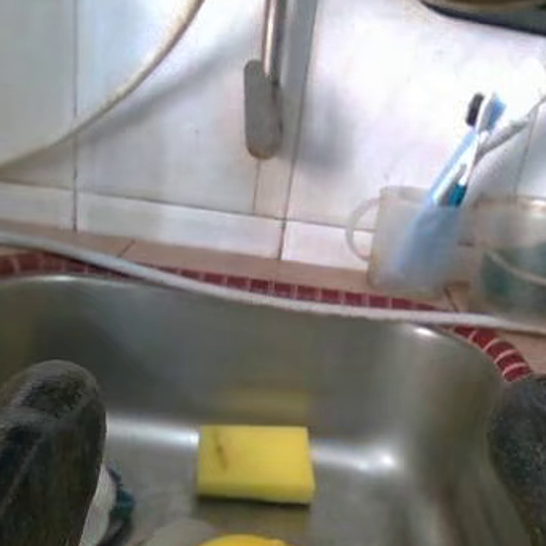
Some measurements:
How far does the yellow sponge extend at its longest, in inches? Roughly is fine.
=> 4
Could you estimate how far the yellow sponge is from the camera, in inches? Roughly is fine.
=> 20
